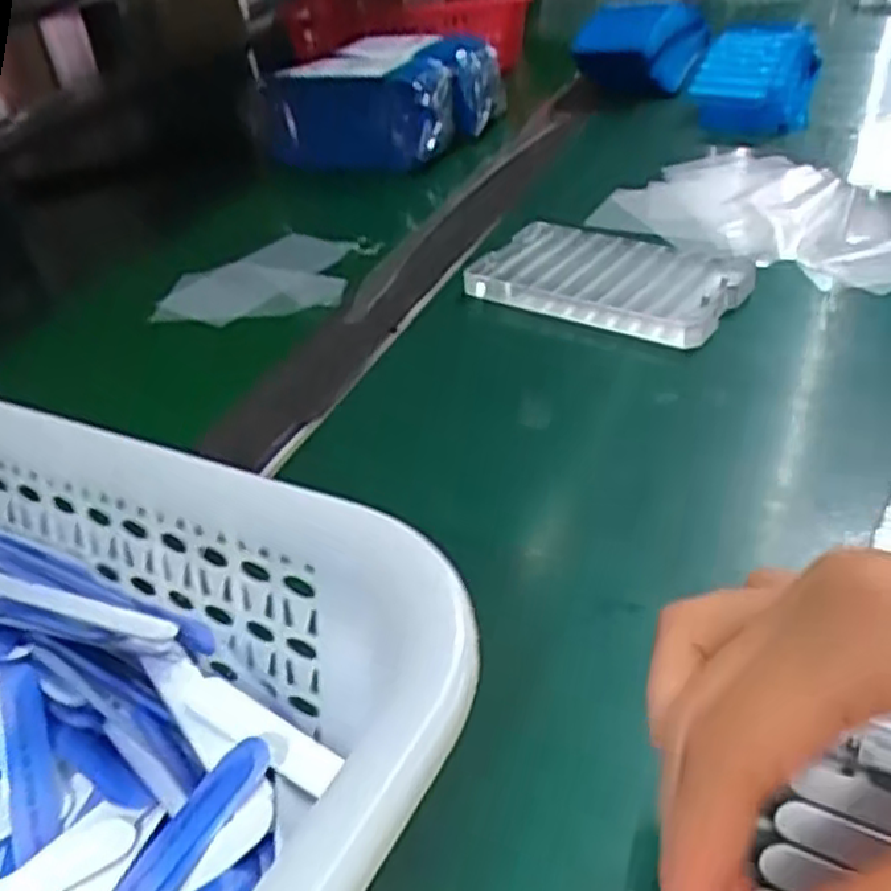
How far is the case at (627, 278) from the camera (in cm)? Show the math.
Endpoints: (479, 257), (734, 309)
Actual size ≈ 12.6 cm
Size in the image = √((734 - 479)² + (309 - 257)²) = 260 px
Focal length ≈ 950 px
Depth = focal length × actual size / size in the image = 950 × 12.6 / 260 = 46.0 cm
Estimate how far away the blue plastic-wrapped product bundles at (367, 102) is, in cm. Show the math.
Endpoints: (261, 109), (507, 99)
Actual size ≈ 17.5 cm
Size in the image = √((507 - 261)² + (109 - 99)²) = 246 px
Depth = focal length × actual size / size in the image = 950 × 17.5 / 246 = 67.6 cm
